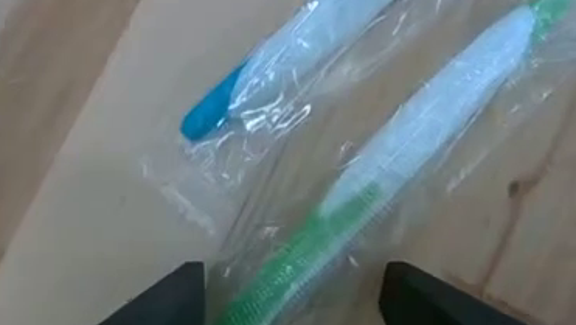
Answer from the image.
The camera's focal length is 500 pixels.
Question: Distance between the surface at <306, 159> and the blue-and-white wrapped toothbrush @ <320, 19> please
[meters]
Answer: 0.029

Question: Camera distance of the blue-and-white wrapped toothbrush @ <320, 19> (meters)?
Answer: 0.105

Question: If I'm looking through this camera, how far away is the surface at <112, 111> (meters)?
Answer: 0.103

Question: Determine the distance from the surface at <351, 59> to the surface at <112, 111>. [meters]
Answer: 0.050

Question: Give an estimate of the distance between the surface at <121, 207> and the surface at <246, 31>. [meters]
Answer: 0.044

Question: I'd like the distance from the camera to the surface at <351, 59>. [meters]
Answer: 0.104

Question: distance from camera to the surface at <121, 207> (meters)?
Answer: 0.101

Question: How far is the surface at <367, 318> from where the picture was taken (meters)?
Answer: 0.099

